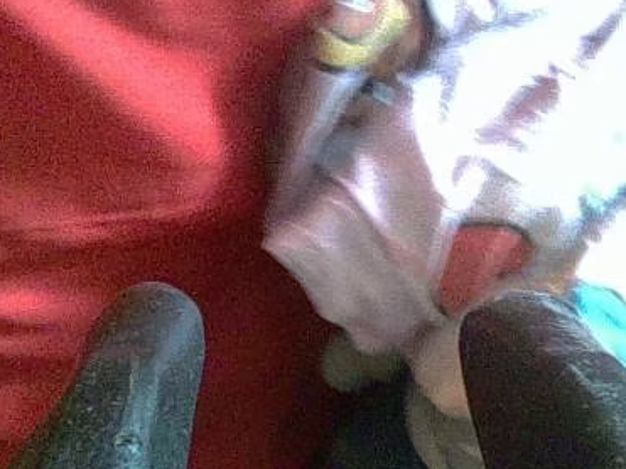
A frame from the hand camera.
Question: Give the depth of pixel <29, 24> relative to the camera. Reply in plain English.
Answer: I'd say 20.8 centimetres.

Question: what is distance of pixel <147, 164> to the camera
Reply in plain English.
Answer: About 29.5 centimetres from the camera.

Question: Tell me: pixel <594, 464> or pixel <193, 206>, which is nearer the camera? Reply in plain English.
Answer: Pixel <594, 464> is nearer.

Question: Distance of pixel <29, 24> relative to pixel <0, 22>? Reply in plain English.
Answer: Straight line: 0.9 centimetres.

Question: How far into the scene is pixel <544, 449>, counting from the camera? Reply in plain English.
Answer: Somewhere near 7.7 centimetres.

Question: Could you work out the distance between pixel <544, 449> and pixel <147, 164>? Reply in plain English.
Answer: Around 24.6 centimetres.

